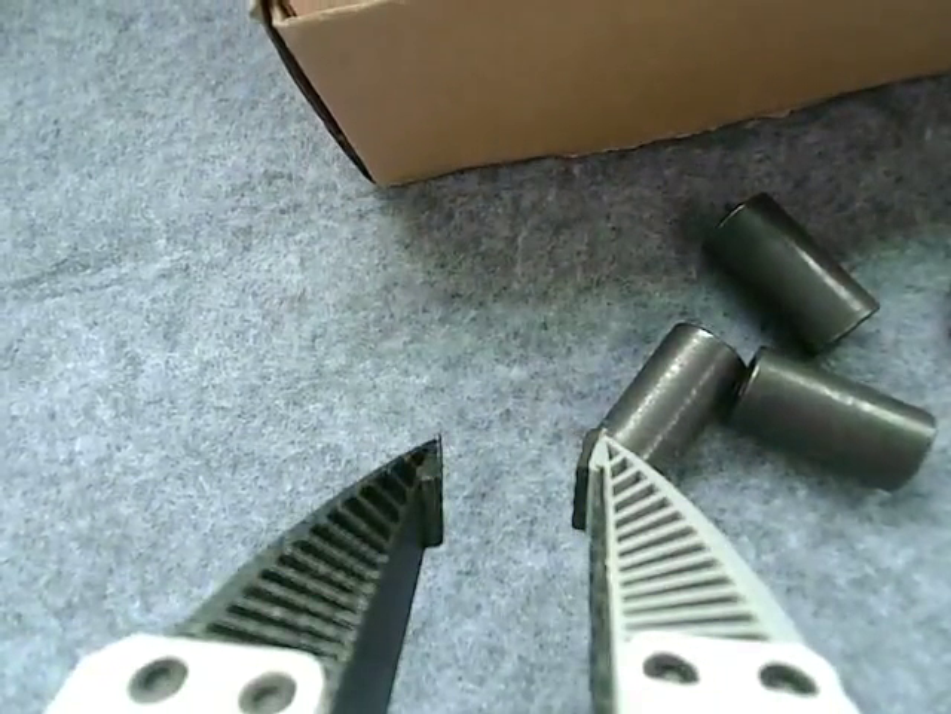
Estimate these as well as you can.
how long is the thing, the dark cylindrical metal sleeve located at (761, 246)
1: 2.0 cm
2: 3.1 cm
2
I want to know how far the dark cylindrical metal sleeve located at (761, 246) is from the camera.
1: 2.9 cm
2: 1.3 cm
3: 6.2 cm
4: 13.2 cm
4
